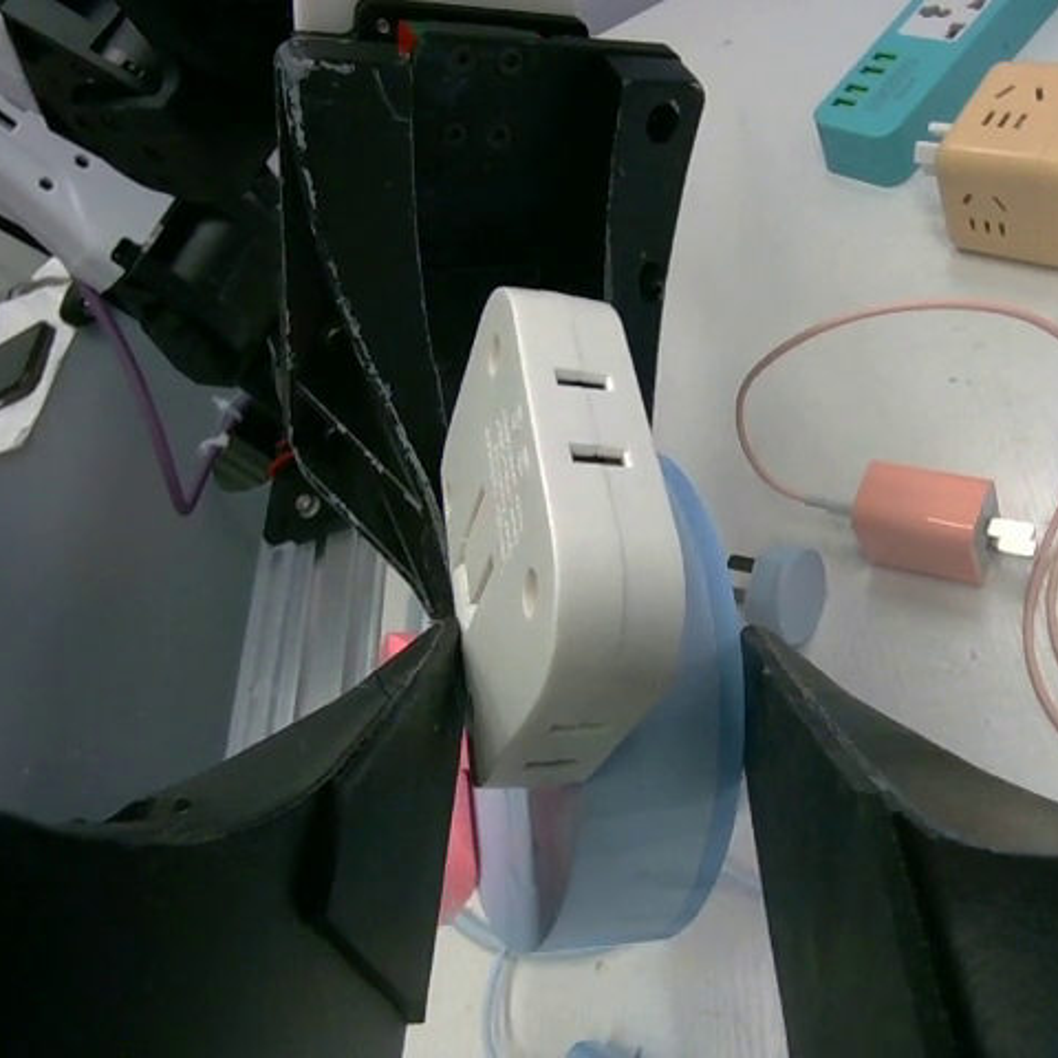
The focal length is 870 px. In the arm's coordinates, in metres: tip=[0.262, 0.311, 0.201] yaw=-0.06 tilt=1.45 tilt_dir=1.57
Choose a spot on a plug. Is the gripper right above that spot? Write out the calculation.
Plug: at (1037, 164)
Where the gripper would land: (602, 647)
Error right in the picture: about 0.118 m
Error up in the picture: about 0.221 m
Picture right, in the arm's axes = (cos(yaw), sin(yaw)) = (cos(-0.06), sin(-0.06)) = (0.998, -0.060)
Picture up, in the arm's axes = (-sin(yaw), cos(yaw)) = (0.060, 0.998)
Move = error right * picture right + error up * picture up = 0.118 * (0.998, -0.060) + 0.221 * (0.060, 0.998) = (0.131, 0.213) m
New position = tip + move = (0.262, 0.311) + (0.131, 0.213) = (0.393, 0.524) m
Distance to move = sqrt(0.131^2 + 0.213^2) = 0.250 m
Lined up (within 0.02 m)? 0.250 >= 0.02, so no
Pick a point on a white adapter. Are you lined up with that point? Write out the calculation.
White adapter: at (560, 527)
Where the gripper would land: (602, 647)
Error right in the picture: about 0.018 m (measured in the arm's xy plane; from this camera angle, the point appears left of the landing spot)
Error up in the picture: about -0.008 m (measured in the arm's xy plane; from this camera angle, the point appears above the landing spot)
Picture right, in the arm's axes = (cos(yaw), sin(yaw)) = (cos(-0.06), sin(-0.06)) = (0.998, -0.060)
Picture up, in the arm's axes = (-sin(yaw), cos(yaw)) = (0.060, 0.998)
Move = error right * picture right + error up * picture up = 0.018 * (0.998, -0.060) + (-0.008) * (0.060, 0.998) = (0.017, -0.009) m
New position = tip + move = (0.262, 0.311) + (0.017, -0.009) = (0.279, 0.302) m
Distance to move = sqrt(0.017^2 + (-0.009)^2) = 0.019 m
Lined up (within 0.02 m)? 0.019 < 0.02, so yes
